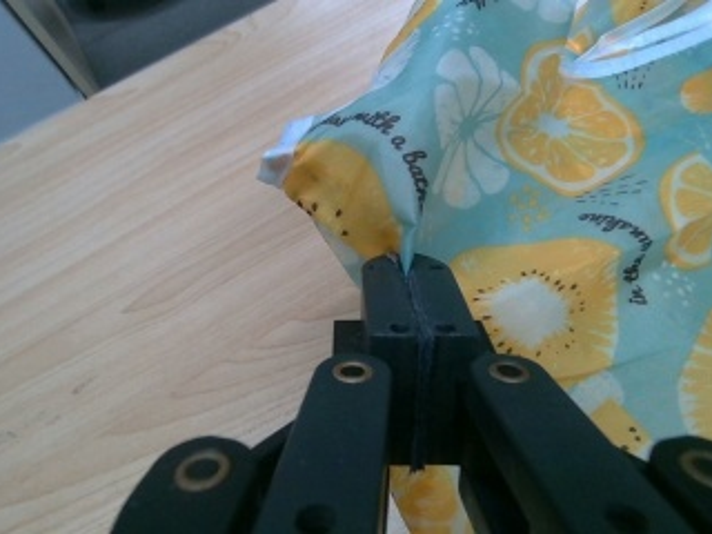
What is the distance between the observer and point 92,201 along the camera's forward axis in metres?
0.284

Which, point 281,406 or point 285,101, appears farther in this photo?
point 285,101

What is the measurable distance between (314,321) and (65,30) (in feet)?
5.121

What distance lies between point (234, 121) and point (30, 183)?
0.137 m

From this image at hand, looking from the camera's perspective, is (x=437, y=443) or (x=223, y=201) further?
(x=223, y=201)

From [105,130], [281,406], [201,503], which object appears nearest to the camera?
[201,503]

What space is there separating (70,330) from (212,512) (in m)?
0.228

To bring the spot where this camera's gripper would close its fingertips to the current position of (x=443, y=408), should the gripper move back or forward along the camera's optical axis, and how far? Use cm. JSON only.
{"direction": "back", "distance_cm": 3.2}

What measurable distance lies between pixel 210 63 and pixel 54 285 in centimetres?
17.9

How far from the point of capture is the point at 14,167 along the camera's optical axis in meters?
0.313

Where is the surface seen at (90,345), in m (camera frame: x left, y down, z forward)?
(0.130, 0.039, 0.234)

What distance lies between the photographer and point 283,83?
1.002 ft

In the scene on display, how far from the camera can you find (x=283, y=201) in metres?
0.258

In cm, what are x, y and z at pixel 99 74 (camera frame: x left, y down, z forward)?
(72.3, -54.1, 134.2)

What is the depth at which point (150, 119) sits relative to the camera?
0.312m

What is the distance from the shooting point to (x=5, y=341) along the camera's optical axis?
24.4cm

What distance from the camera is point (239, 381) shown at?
21.1 cm

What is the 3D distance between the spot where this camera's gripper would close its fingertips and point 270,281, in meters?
0.130

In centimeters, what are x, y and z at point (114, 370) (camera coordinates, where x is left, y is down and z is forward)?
(11.3, 4.8, 22.4)

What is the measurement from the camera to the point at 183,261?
0.249 m

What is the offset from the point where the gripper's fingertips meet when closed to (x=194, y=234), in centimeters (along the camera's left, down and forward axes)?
(9.5, -2.5, 14.3)

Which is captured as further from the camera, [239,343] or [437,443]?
[239,343]

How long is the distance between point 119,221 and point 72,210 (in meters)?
0.037

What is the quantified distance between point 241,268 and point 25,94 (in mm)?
1178

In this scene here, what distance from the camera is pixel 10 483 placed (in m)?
0.206

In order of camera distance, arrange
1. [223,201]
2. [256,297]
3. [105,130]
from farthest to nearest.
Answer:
[105,130]
[223,201]
[256,297]

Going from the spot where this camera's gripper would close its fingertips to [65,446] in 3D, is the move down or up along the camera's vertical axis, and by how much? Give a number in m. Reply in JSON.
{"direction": "down", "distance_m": 0.071}
